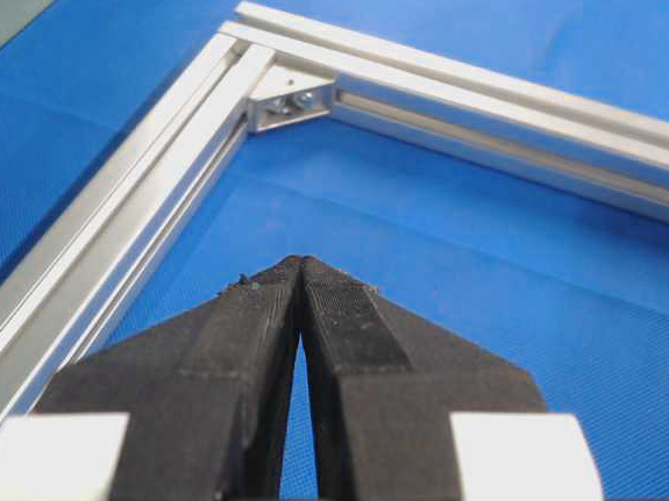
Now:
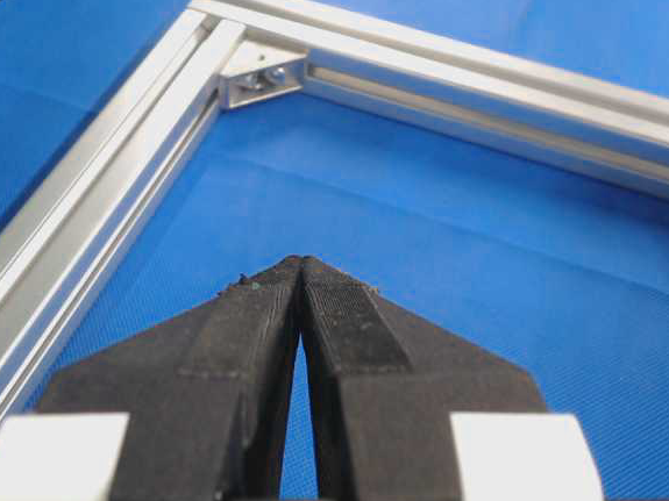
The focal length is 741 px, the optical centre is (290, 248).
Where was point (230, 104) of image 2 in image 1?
[258, 127]
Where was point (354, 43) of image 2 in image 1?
[382, 69]
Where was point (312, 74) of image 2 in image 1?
[340, 100]
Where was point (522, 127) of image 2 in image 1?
[549, 156]
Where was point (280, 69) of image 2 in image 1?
[308, 94]
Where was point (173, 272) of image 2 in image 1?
[199, 293]
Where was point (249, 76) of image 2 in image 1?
[277, 100]
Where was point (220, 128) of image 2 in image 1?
[248, 151]
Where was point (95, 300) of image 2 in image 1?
[122, 319]
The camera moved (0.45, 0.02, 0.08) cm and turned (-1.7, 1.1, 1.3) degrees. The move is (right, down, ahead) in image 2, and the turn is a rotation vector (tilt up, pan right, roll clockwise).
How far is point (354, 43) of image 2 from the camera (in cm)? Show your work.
Same point in image 1: (382, 69)
Lens distortion: small
Corrected for the turn = (382, 69) rotated by (1.7, -1.1, -1.3) degrees = (364, 44)
Shift in x = 364 - 354 = 10 px
Pixels from centre = 364 - 290 = 74 px
Depth = (focal length * move right - pixels from centre * move ahead) / shift = (741 * 0.45 - 74 * 0.08) / 10 = (333.45 - 5.92) / 10 = 327.53 / 10 = 32.8 cm
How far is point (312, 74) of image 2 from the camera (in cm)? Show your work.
Same point in image 1: (340, 100)
Lens distortion: small
Corrected for the turn = (340, 100) rotated by (1.7, -1.1, -1.3) degrees = (322, 76)
Shift in x = 322 - 312 = 10 px
Pixels from centre = 322 - 290 = 32 px
Depth = (focal length * move right - pixels from centre * move ahead) / shift = (741 * 0.45 - 32 * 0.08) / 10 = (333.45 - 2.56) / 10 = 330.89 / 10 = 33.1 cm
